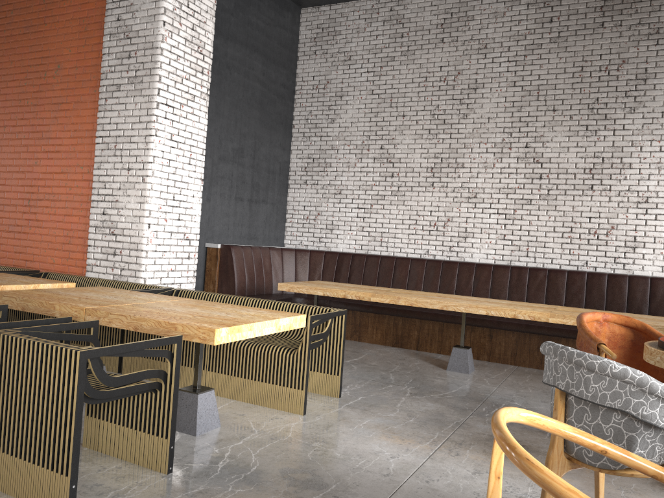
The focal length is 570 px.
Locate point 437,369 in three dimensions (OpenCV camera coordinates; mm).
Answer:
(1122, 1406, 6120)

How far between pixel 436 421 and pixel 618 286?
355 centimetres

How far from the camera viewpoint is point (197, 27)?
20.6ft

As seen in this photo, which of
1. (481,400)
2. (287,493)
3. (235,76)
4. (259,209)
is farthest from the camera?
(259,209)

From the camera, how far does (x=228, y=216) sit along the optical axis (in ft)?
25.9

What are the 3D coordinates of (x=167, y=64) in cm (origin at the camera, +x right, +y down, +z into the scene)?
(-169, -178, 592)

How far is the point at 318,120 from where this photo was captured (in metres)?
9.03

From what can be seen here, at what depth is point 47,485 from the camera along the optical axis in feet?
8.29

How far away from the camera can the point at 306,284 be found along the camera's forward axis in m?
6.74

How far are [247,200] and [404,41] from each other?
329 centimetres

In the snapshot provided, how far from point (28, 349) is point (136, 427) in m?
0.78

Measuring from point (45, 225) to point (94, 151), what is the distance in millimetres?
1091

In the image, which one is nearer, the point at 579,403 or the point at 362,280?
the point at 579,403

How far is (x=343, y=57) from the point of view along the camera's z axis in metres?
8.89

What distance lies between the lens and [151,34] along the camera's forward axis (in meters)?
5.88

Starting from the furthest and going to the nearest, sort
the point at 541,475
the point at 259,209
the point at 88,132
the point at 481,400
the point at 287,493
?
the point at 259,209
the point at 88,132
the point at 481,400
the point at 287,493
the point at 541,475

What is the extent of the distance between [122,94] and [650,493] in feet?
18.6

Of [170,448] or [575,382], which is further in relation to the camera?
[170,448]

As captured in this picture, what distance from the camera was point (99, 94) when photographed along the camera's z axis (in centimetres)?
619

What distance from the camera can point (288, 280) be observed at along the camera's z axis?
8204 mm

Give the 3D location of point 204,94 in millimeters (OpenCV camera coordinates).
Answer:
(-1430, -1597, 6454)

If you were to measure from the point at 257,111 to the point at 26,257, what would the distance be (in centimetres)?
363

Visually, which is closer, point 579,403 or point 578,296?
point 579,403
